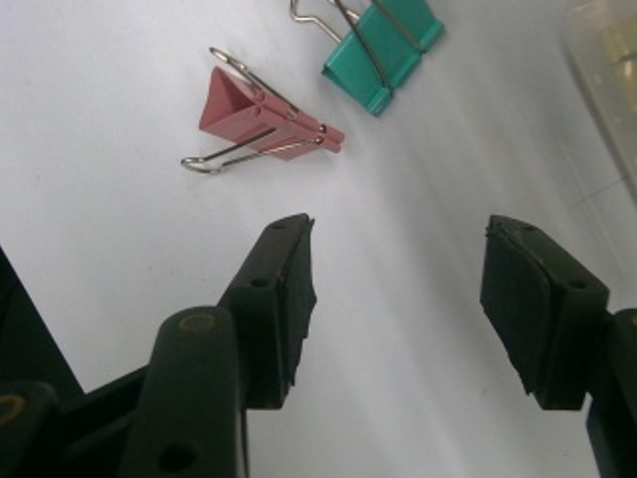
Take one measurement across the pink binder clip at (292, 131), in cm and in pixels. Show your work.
Real size ≈ 4.6 cm
Edge pixels: (204, 110), (340, 143)
Apparent size = √((340 − 204)² + (143 − 110)²) = 140 px
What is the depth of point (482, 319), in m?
0.171
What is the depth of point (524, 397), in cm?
17.3
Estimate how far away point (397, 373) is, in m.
0.174
